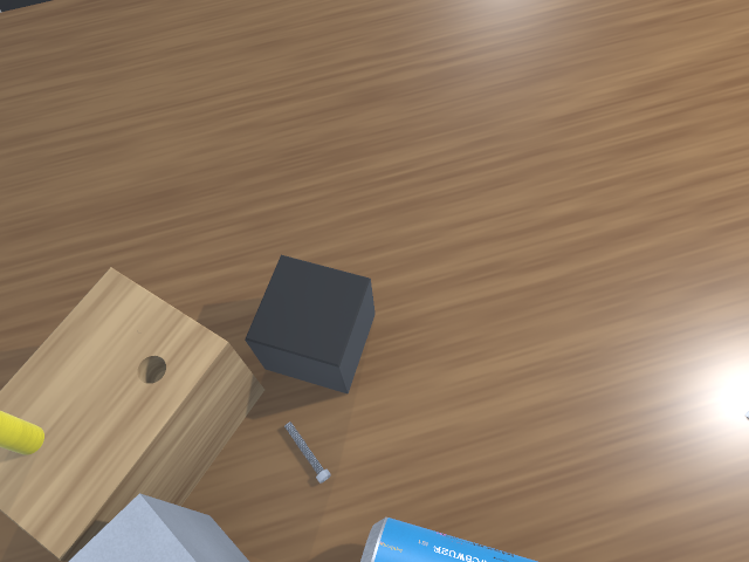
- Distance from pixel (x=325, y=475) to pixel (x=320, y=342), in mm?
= 62
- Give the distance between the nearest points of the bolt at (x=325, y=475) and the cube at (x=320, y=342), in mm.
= 21
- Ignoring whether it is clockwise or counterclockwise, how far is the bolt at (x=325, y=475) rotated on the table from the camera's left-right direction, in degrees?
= 53
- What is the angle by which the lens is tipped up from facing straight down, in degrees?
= 26
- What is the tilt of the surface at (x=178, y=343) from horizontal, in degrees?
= 0
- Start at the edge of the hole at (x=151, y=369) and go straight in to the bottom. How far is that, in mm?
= 17
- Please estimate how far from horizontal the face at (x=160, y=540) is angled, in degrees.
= 0
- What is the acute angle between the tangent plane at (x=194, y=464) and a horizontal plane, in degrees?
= 90
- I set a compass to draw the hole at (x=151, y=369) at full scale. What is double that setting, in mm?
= 11
